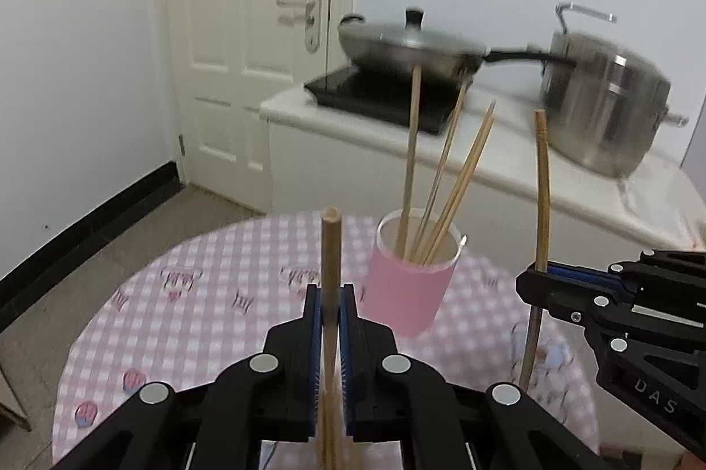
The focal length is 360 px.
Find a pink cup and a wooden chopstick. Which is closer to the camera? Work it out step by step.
Pink cup: at (402, 299), depth ≈ 31.0 cm
Wooden chopstick: at (542, 245), depth ≈ 14.7 cm
Comparison: 14.7 < 31.0
Closer: wooden chopstick
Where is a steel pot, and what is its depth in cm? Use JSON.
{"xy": [606, 108], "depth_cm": 46.2}
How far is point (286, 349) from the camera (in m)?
0.088
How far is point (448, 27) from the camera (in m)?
0.833
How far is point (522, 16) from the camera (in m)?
0.713
